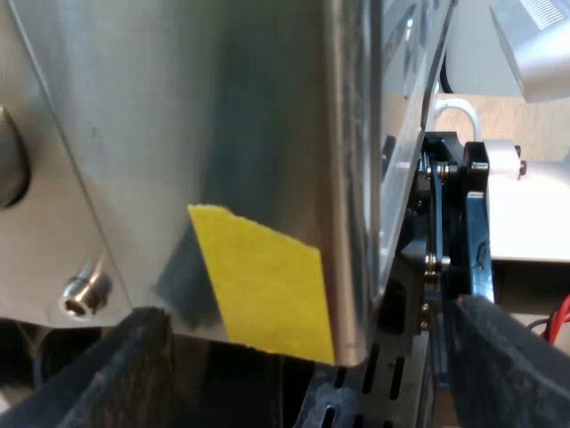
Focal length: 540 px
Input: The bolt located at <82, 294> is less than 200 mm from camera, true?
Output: yep
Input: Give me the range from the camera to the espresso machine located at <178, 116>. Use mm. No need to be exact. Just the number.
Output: 84
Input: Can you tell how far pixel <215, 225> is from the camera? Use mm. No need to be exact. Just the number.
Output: 92
